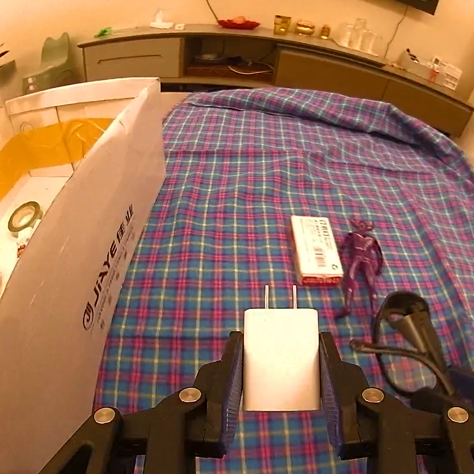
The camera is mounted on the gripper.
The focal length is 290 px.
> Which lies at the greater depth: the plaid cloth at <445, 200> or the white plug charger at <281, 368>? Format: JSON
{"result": "plaid cloth"}
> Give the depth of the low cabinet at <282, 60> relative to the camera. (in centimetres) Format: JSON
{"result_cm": 117.8}
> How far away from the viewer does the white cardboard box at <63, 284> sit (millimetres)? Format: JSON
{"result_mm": 124}
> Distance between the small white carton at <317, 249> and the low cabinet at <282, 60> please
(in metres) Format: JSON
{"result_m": 1.369}
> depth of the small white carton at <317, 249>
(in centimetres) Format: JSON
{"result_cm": 26.3}
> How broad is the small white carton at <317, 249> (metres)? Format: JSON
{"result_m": 0.042}
